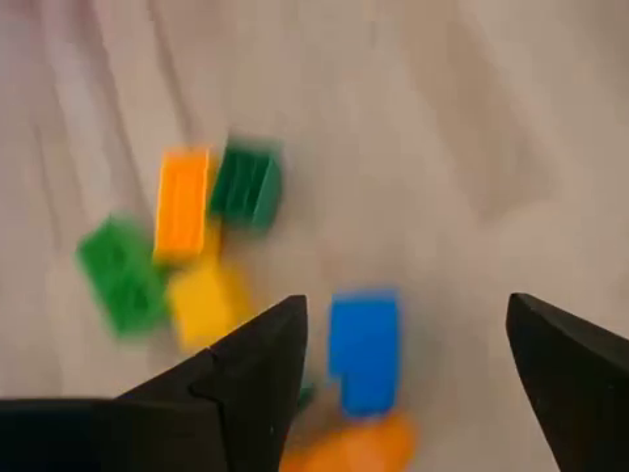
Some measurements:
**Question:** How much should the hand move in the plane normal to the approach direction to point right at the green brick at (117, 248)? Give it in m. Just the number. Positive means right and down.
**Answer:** -0.149, 0.032

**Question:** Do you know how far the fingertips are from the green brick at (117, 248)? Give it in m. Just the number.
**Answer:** 0.195

